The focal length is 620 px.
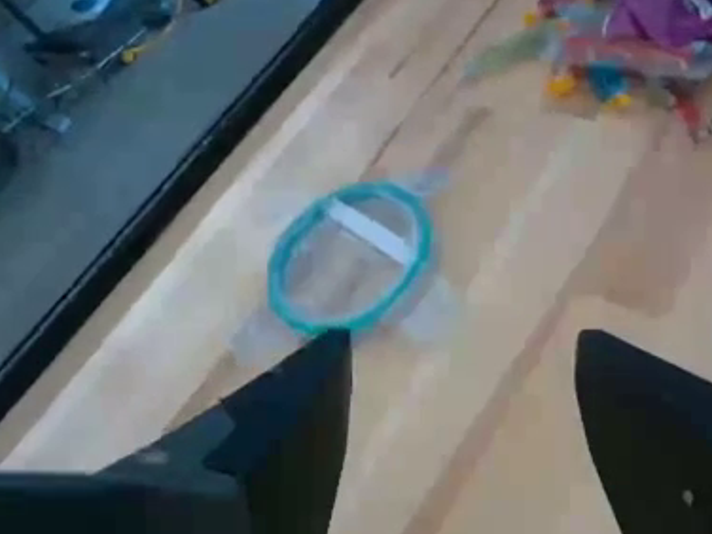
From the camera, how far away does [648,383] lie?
0.079 meters

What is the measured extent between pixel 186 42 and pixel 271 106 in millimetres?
2121

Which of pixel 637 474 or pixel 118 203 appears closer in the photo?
pixel 637 474

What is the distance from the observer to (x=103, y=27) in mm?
2571

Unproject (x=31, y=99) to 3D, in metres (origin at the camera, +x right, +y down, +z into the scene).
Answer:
(-1.211, -0.628, 2.344)

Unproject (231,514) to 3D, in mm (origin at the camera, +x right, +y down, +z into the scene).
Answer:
(-11, 23, 57)

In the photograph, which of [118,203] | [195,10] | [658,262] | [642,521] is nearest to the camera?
[642,521]

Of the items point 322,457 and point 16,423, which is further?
point 16,423

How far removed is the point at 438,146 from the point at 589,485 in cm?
22.3

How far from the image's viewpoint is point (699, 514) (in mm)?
65

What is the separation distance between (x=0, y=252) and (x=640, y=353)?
230.8 centimetres

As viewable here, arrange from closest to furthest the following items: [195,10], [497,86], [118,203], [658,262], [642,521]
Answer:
1. [642,521]
2. [658,262]
3. [497,86]
4. [118,203]
5. [195,10]

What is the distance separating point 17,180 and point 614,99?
2430mm

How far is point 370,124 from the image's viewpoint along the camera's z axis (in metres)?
0.426

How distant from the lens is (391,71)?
1.489 ft

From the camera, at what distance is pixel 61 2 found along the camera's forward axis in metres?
2.731

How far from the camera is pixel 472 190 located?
1.150 feet

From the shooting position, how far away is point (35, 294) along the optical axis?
1.835 m

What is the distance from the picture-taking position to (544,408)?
26.1cm

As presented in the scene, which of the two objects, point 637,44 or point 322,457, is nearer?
point 322,457

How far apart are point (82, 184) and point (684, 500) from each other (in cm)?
225.1

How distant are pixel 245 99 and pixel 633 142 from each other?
0.970ft

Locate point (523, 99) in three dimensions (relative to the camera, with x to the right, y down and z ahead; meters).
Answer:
(0.105, -0.105, 0.375)
